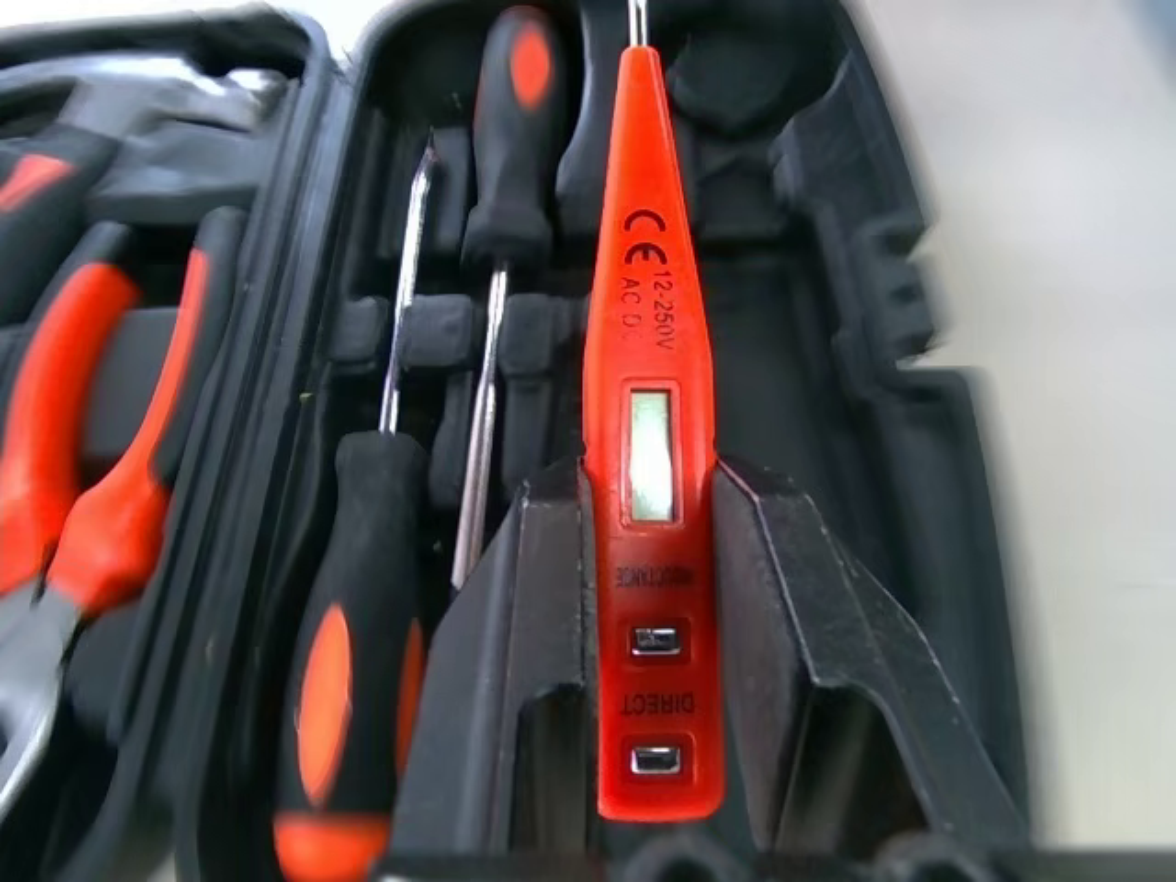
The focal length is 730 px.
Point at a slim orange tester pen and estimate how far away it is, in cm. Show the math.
Location: (642, 460)
Edge pixels: (585, 412), (712, 409)
Span in pixels = √((712 - 585)² + (412 - 409)²) = 127 px
Physical span ≈ 1.7 cm
Distance from the camera = focal length × physical span / span in pixels = 730 × 1.7 / 127 = 9.8 cm
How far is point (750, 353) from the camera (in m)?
0.178
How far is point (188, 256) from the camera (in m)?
0.197
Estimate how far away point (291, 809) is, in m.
0.122
